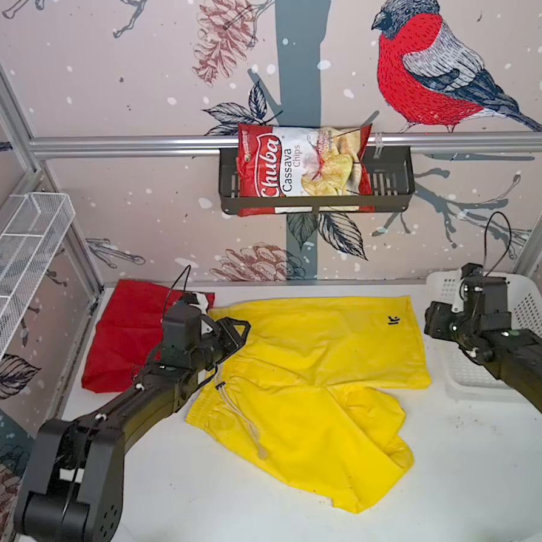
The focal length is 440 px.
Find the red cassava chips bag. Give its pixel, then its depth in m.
(274, 162), 0.910 m
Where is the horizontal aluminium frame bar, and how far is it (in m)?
(471, 144), 0.967 m
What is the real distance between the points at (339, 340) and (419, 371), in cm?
20.0
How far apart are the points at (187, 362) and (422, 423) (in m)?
0.55
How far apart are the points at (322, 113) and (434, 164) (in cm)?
29.6
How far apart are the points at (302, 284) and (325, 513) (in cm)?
65.9
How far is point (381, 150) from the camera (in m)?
0.94
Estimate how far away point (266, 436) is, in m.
0.93
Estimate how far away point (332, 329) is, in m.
1.12
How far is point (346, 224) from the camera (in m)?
1.18
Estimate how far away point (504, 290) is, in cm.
68.5
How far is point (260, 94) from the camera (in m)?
0.92
